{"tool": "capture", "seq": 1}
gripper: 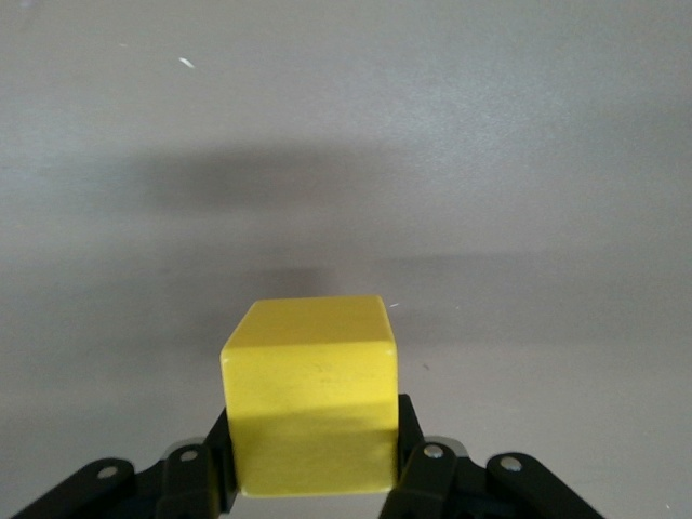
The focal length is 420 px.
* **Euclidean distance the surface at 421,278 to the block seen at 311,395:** 12.6 centimeters.
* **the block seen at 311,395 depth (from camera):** 11.7 centimeters.
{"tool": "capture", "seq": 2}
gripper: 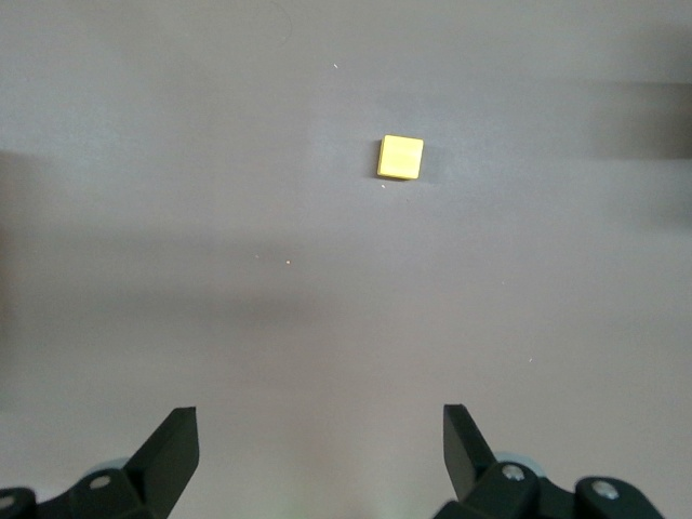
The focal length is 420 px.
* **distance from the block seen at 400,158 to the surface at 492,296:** 24.5 centimeters.
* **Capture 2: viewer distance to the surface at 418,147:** 53.4 centimeters.
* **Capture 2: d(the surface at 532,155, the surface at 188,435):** 57.3 centimeters.
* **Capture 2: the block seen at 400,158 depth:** 53.6 centimeters.
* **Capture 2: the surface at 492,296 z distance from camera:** 61.1 centimeters.
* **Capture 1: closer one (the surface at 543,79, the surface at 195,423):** The surface at 543,79.
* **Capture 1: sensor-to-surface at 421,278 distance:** 22.9 centimeters.
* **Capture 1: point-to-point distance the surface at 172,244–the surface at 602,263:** 23.3 centimeters.
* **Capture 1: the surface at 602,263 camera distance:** 22.5 centimeters.
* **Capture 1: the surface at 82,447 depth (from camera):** 25.9 centimeters.
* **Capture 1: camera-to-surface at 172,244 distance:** 22.6 centimeters.
